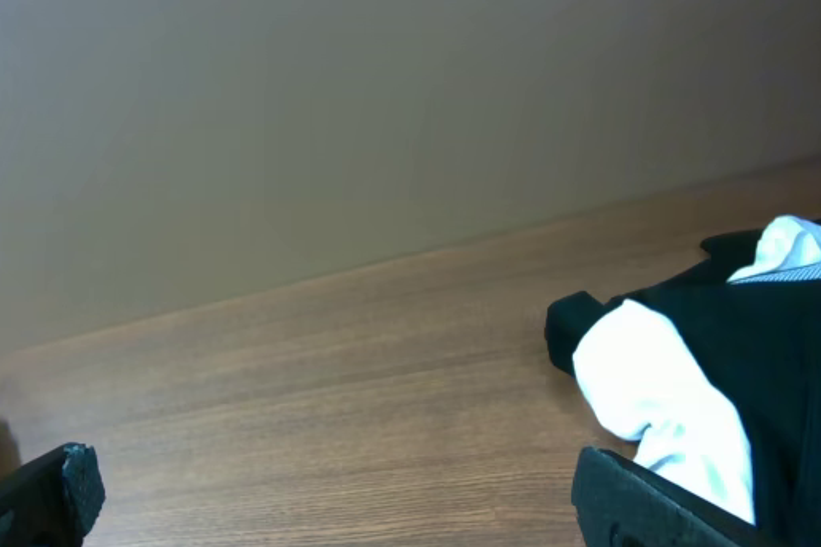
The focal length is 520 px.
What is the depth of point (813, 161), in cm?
51.8
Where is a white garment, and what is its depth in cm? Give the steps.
Position in the image: (657, 404)
Edges: (638, 449), (717, 390)
Span in pixels = √((717 − 638)² + (449 − 390)²) = 99 px
Physical span ≈ 5.3 cm
Depth = focal length × physical span ÷ span in pixels = 520 × 5.3 ÷ 99 = 27.8 cm
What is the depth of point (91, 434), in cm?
49.5
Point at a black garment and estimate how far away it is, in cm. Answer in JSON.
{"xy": [764, 331], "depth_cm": 32.0}
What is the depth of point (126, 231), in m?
0.654
